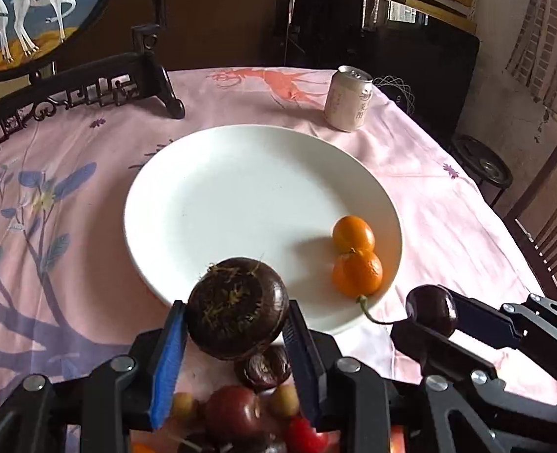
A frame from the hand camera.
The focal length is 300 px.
The surface at (397, 27) is at a depth of 1.87 m.
Measured from the camera, the surface at (251, 331) is 0.10 m away.
Of the surface at (351, 58) and the surface at (324, 371), the camera is closer to the surface at (324, 371).
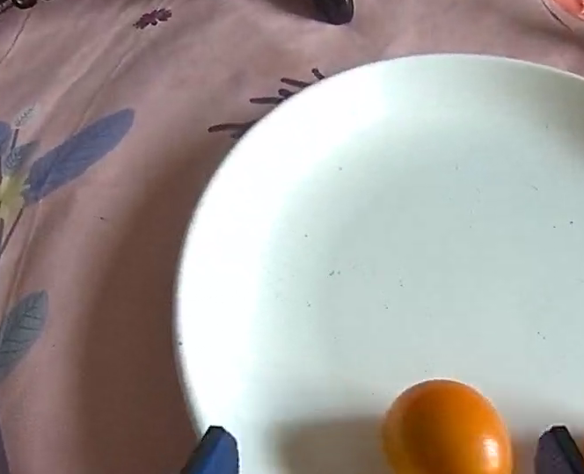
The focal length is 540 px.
The surface at (213, 78) is at a depth of 0.29 m.
Measured from the camera, the surface at (323, 17) is 0.34 m away.
Of the surface at (98, 317) and the surface at (560, 59), the camera is closer to the surface at (98, 317).
